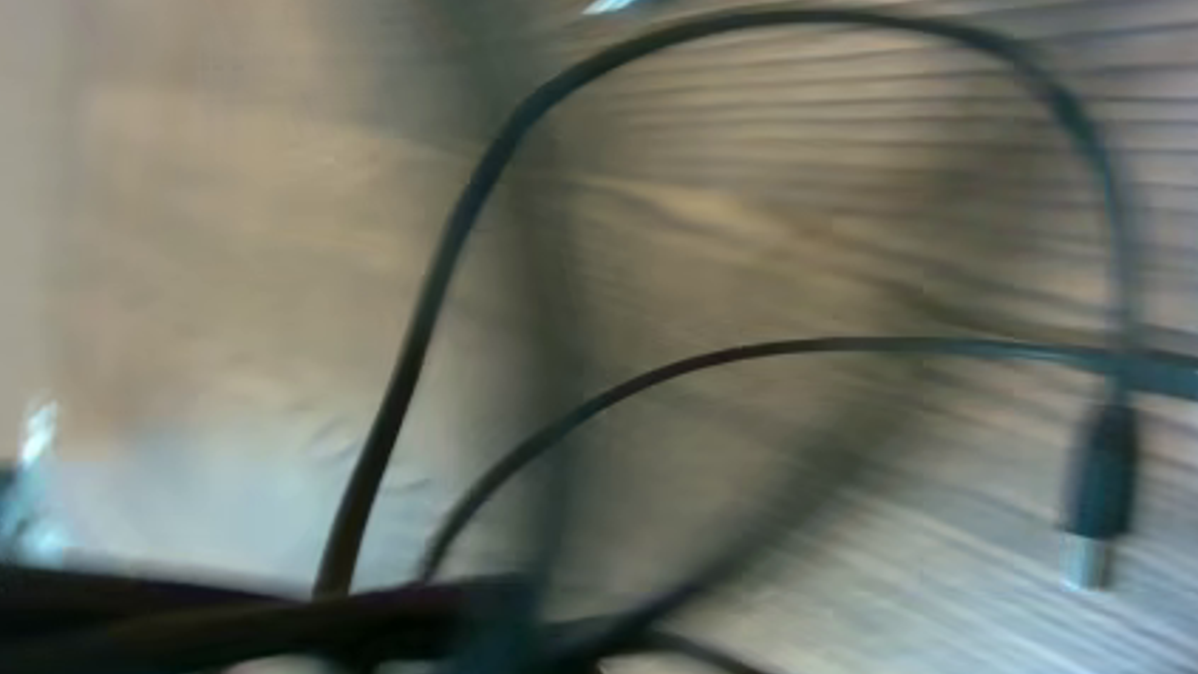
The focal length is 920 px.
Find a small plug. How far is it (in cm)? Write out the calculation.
Location: (1100, 508)
Endpoints: (1088, 587), (1114, 404)
Size in pixels = √((1114 − 1088)² + (587 − 404)²) = 185 px
Actual size ≈ 5.1 cm
Depth = focal length × actual size ÷ size in pixels = 920 × 5.1 ÷ 185 = 25.4 cm
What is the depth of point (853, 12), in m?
0.310
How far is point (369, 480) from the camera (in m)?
0.498
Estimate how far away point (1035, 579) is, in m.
0.264
